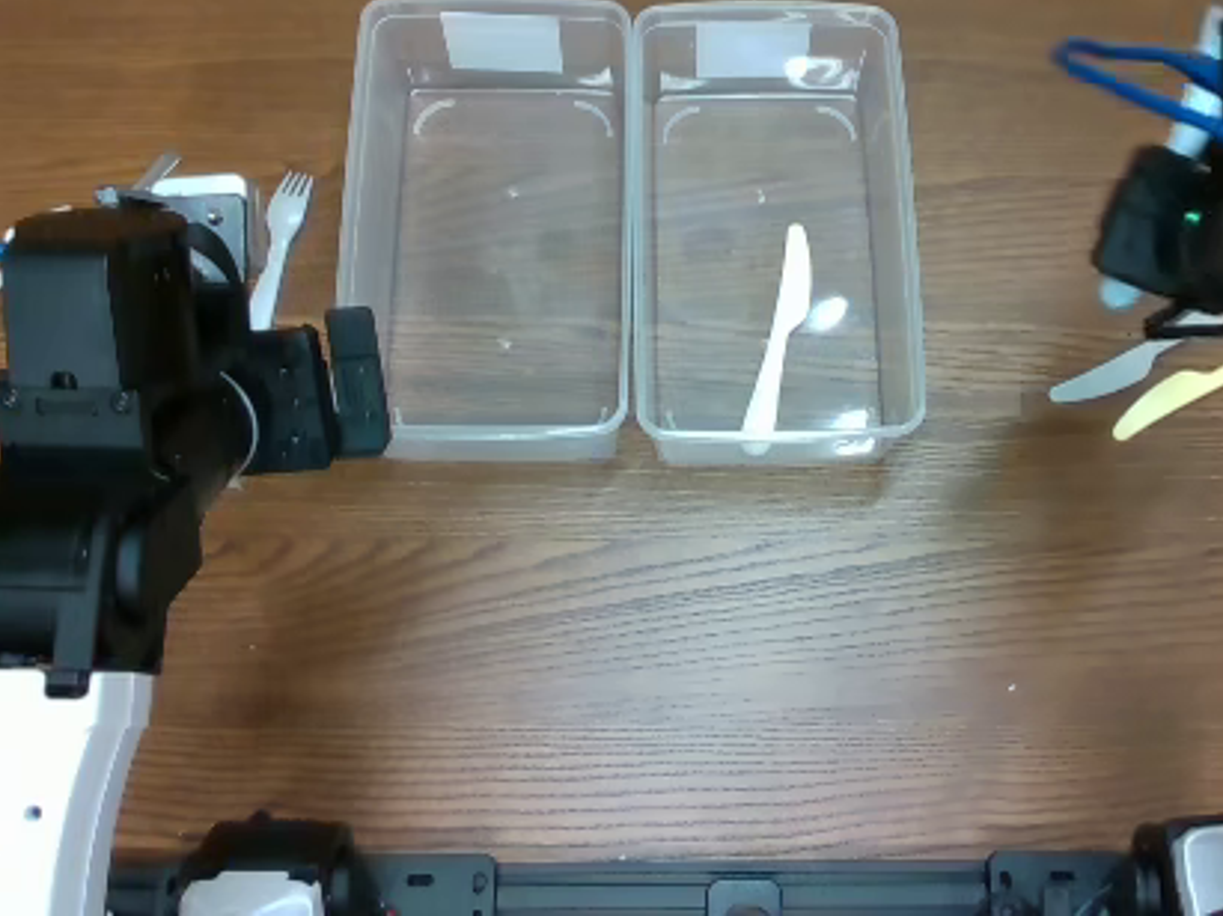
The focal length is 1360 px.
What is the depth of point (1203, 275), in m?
0.624
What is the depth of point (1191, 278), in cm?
64.0
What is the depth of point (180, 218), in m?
0.491
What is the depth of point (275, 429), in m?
0.595
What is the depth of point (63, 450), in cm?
46.6
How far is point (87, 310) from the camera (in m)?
0.452
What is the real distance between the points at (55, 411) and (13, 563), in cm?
6.6
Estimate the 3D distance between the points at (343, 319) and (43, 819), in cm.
26.3
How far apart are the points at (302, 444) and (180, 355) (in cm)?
11.3
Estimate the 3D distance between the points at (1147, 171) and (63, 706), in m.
0.518
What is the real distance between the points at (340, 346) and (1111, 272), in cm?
36.9
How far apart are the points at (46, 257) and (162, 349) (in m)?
0.052
